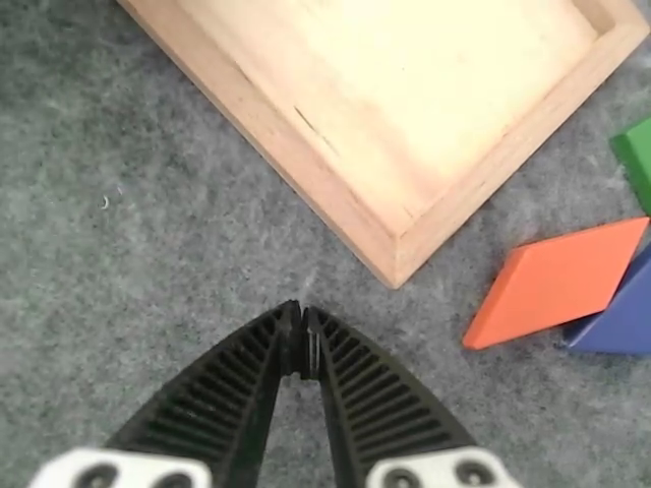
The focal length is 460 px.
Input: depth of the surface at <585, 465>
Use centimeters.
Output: 15.1
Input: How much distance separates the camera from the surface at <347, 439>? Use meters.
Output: 0.083
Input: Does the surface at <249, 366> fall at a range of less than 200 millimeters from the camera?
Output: Yes
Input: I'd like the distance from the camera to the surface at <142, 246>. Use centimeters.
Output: 13.1
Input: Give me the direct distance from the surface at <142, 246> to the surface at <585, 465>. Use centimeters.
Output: 15.6
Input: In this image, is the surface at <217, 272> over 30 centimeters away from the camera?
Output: No
